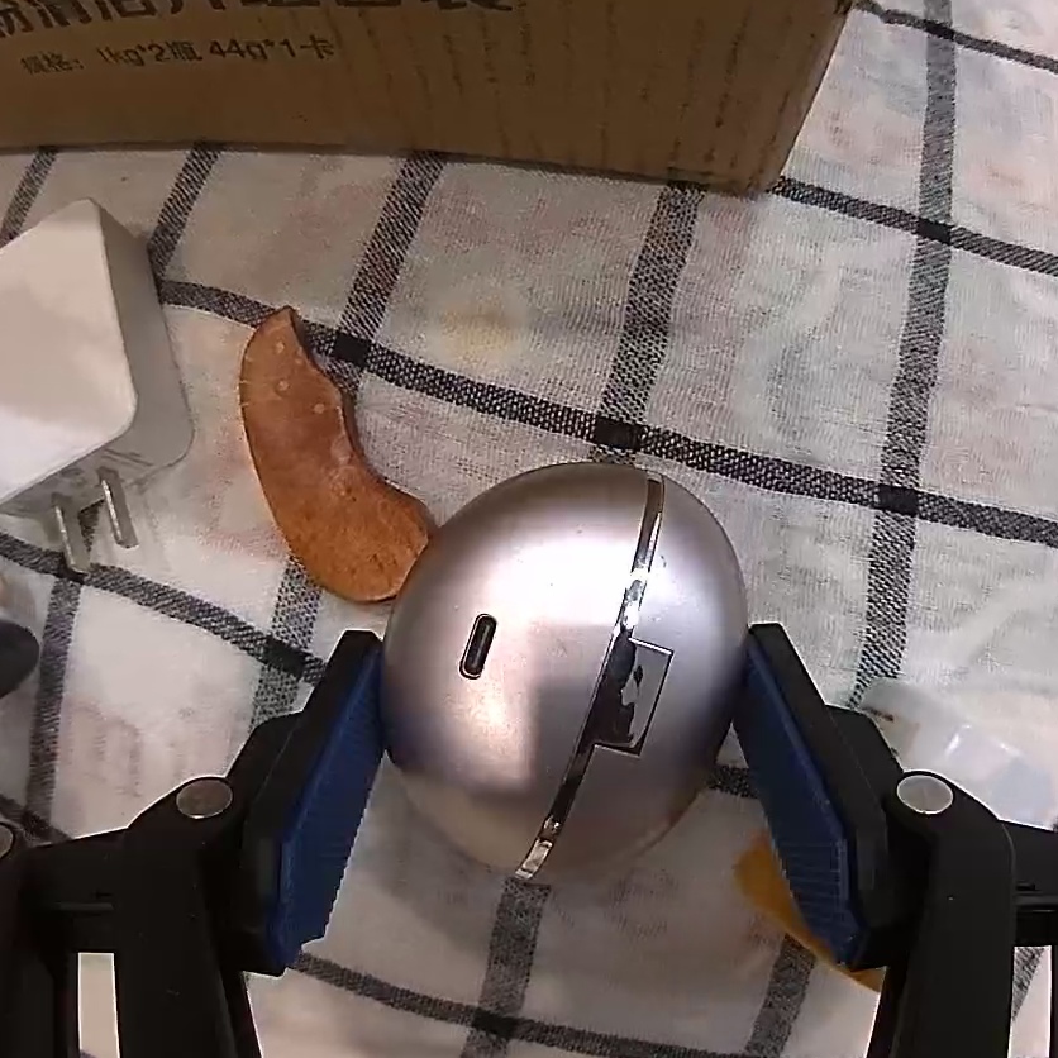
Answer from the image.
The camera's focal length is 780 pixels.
To get the silver egg-shaped gadget sliding toward the white charger, which side of it do I hit, left or right, camera view?
Right.
Making a two-panel strip of the white charger and the silver egg-shaped gadget arranged as they are in the photo, which panel goes on the left, the white charger or the silver egg-shaped gadget?
The white charger.
